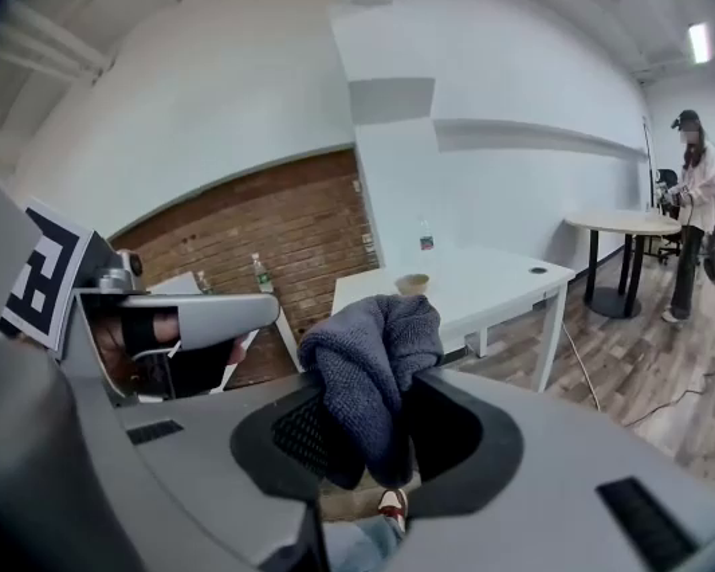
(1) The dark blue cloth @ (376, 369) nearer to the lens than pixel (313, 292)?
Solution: yep
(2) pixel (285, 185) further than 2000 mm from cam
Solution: nope
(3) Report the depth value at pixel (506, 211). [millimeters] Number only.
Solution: 1186
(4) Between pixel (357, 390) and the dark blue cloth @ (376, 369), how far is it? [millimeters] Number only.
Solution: 12
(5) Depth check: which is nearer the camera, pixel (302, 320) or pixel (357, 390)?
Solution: pixel (357, 390)
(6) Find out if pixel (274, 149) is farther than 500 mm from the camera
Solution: yep
